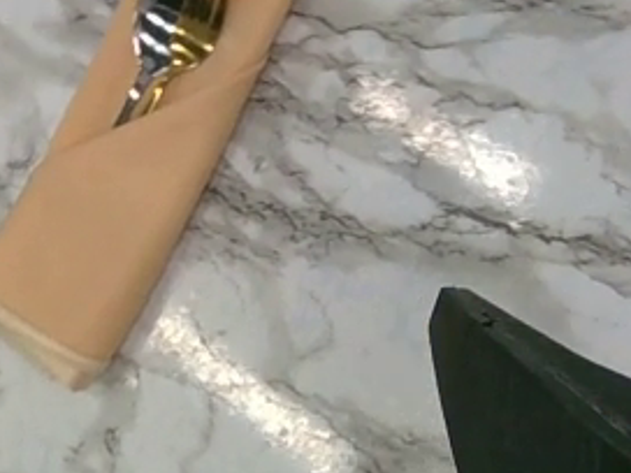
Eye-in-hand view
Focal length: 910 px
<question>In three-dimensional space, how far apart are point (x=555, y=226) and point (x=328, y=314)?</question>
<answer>4.0 inches.</answer>
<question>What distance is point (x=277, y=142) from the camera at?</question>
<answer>16.6 inches.</answer>
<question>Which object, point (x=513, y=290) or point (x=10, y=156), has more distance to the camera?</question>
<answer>Point (x=10, y=156).</answer>
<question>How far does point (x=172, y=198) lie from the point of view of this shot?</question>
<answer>16.4 inches.</answer>
